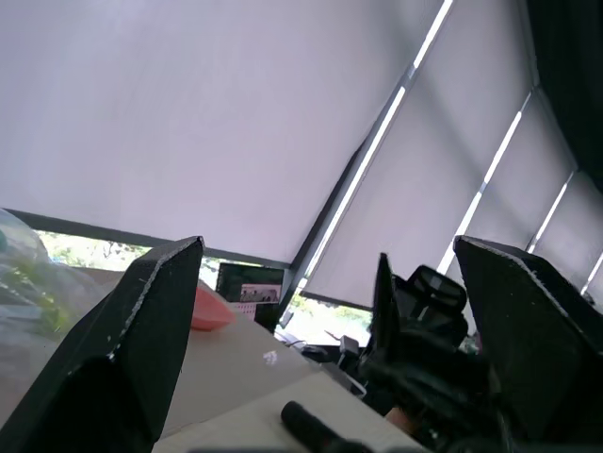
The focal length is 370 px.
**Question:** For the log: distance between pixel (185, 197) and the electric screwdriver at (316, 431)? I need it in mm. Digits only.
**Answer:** 637

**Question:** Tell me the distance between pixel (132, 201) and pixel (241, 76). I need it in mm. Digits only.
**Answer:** 393

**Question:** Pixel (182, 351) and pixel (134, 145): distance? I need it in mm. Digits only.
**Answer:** 788

